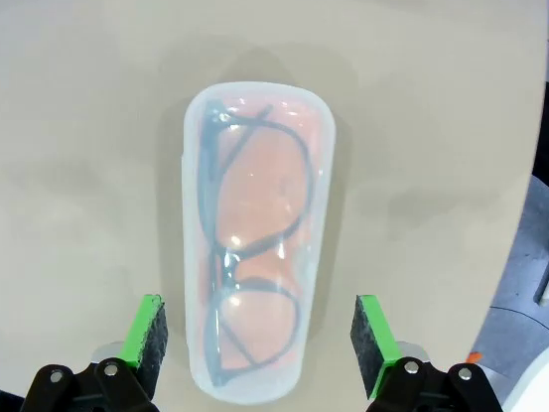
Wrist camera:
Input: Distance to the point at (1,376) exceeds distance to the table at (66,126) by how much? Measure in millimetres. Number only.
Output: 58
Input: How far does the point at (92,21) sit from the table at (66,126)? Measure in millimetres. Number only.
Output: 55
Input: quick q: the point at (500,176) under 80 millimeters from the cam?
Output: No.
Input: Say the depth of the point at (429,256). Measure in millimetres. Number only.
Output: 188
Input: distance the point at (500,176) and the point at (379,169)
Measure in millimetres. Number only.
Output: 75
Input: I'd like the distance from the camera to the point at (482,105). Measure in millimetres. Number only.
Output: 161
